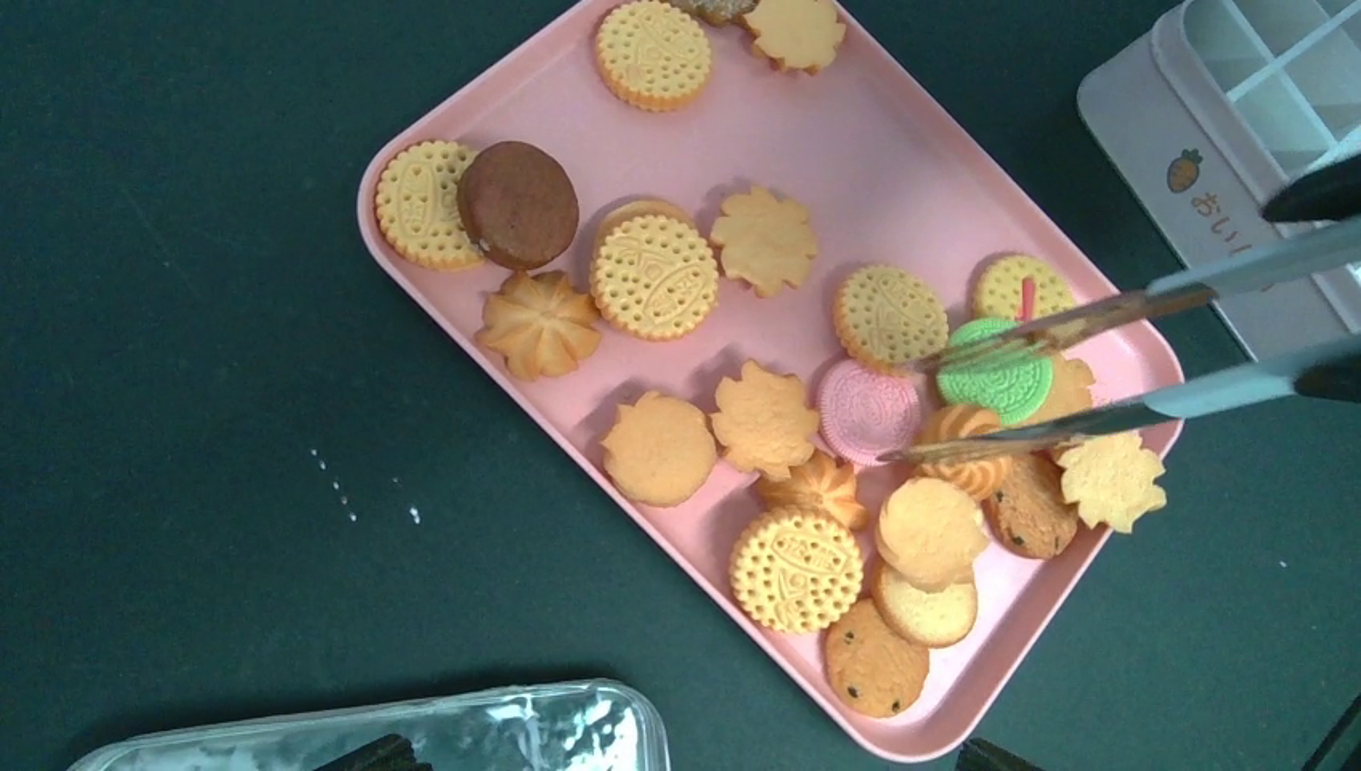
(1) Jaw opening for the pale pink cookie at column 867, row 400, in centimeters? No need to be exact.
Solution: 4 cm
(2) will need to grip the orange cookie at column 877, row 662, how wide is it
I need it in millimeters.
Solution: 41 mm
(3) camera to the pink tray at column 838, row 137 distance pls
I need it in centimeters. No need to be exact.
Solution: 30 cm
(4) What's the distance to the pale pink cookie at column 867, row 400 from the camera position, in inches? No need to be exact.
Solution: 11 in
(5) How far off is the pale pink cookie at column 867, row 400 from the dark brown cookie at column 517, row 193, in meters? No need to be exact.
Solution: 0.15 m
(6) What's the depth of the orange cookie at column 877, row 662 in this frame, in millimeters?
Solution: 258 mm
